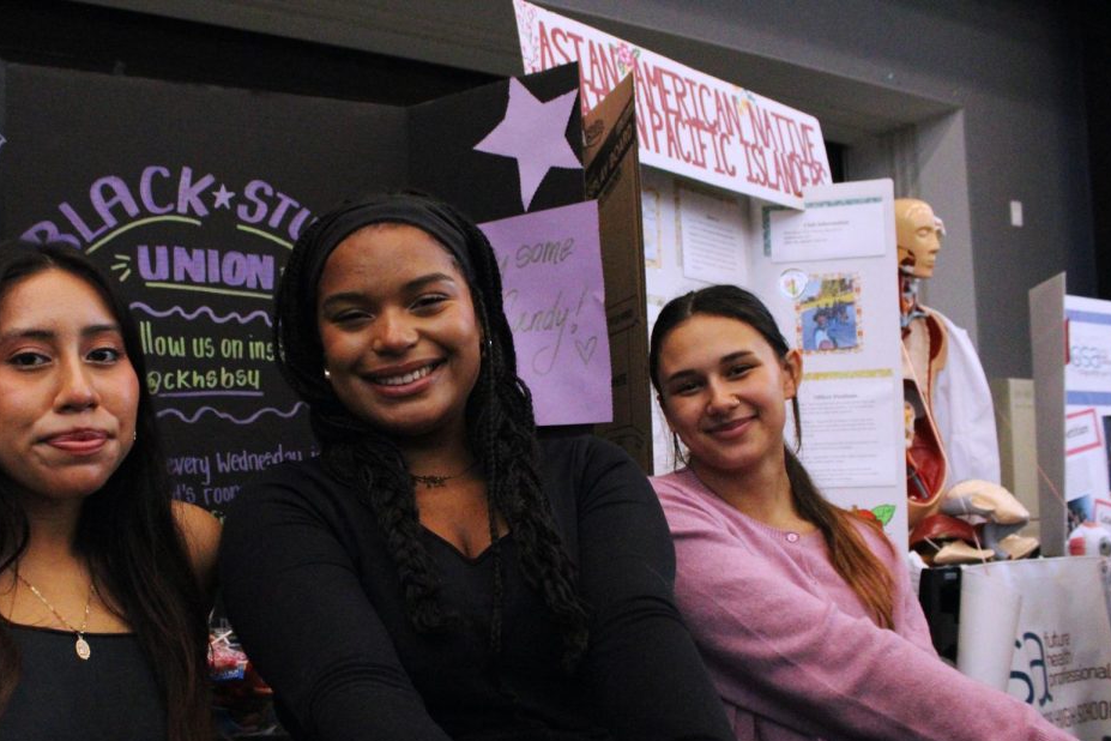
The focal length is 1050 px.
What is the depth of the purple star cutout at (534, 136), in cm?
224.8
